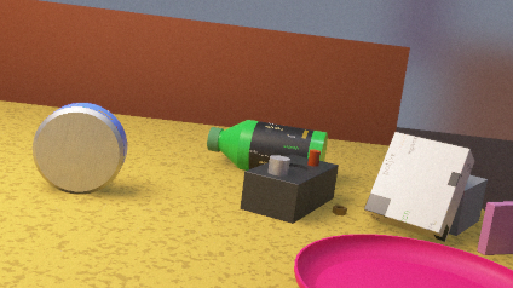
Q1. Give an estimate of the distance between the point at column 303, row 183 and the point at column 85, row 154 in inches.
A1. 8.2

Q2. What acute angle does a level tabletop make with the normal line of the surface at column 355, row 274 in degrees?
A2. 90

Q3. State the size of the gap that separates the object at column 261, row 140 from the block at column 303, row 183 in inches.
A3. 0.5

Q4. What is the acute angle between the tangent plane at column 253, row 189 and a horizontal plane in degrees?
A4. 90

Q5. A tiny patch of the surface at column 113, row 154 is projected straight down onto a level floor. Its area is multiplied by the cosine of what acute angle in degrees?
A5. 90

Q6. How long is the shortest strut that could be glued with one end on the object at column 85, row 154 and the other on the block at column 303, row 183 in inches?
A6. 4.6

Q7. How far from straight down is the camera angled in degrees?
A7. 78

